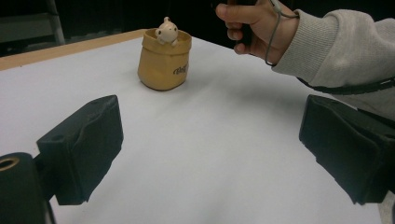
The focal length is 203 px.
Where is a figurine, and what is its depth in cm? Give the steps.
Position in the image: (167, 31)
Endpoints: (160, 41), (173, 24)
Size in pixels = sqrt((173 - 160)**2 + (41 - 24)**2) = 21 px
Real size ~ 3.0 cm
Depth = focal length * real size / size in pixels = 203 * 3.0 / 21 = 29.0 cm
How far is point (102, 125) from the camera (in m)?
0.074
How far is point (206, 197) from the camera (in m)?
0.186
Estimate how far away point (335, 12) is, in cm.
26.6
